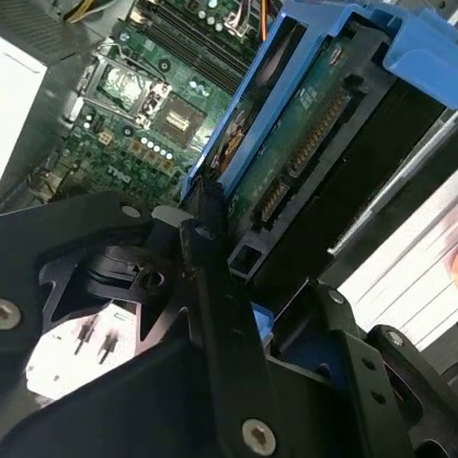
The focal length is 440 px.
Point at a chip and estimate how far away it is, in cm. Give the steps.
Pixel: (179, 119)
Opposite edges: (166, 138), (190, 103)
Span in the image = √((190 − 166)² + (138 − 103)²) = 42 px
True span ≈ 4.2 cm
Depth = focal length × true span / span in the image = 440 × 4.2 / 42 = 44.0 cm
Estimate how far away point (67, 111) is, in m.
0.424
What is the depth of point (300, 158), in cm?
11.1
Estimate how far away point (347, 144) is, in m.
0.105
